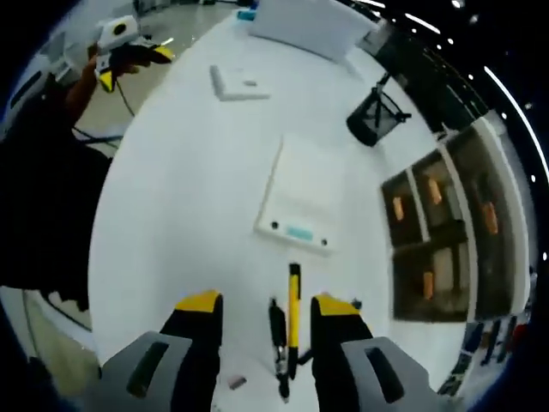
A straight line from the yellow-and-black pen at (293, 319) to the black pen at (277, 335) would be 2.3 centimetres long.
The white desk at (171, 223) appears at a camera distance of 16.5 centimetres.
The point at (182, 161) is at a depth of 18.8 centimetres.
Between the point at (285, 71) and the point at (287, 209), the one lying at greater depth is the point at (285, 71).
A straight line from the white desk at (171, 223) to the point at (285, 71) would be 39.0 centimetres long.
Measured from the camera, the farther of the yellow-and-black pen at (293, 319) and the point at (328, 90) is the point at (328, 90).
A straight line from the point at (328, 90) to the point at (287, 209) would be 34.8 centimetres long.
